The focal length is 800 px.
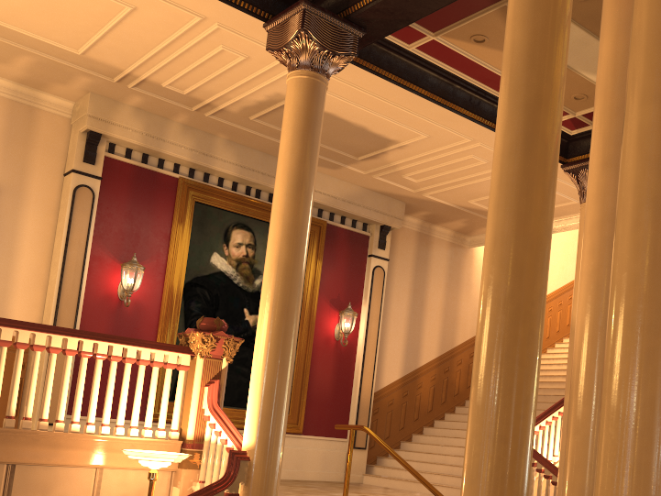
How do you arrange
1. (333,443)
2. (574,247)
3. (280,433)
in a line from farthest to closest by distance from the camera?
(574,247)
(333,443)
(280,433)

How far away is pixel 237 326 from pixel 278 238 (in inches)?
210

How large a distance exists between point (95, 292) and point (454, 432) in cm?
638

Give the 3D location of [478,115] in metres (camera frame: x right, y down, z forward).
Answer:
(1.64, -1.47, 9.11)

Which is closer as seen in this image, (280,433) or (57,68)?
(280,433)

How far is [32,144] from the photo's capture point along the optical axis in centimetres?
1110

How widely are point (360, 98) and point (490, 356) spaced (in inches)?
257

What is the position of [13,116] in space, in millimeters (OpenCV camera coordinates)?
(-3969, -1589, 11020)

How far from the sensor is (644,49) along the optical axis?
359 centimetres

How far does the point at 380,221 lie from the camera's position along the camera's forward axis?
13.5 metres

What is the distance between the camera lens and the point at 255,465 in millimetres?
6544

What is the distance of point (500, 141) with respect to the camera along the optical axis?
4.23m

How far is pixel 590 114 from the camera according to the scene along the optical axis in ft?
30.2

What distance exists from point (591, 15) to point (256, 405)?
452cm

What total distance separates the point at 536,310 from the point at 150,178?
8.58 metres

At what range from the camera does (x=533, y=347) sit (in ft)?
12.8

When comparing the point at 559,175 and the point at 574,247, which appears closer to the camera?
the point at 559,175

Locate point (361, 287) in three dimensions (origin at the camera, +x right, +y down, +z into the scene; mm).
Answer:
(538, 666, 13543)

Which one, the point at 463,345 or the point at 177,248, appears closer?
the point at 177,248

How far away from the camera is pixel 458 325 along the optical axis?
49.4 ft

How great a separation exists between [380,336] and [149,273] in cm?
433

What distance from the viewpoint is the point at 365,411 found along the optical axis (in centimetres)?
1312

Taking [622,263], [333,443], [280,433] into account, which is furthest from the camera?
[333,443]
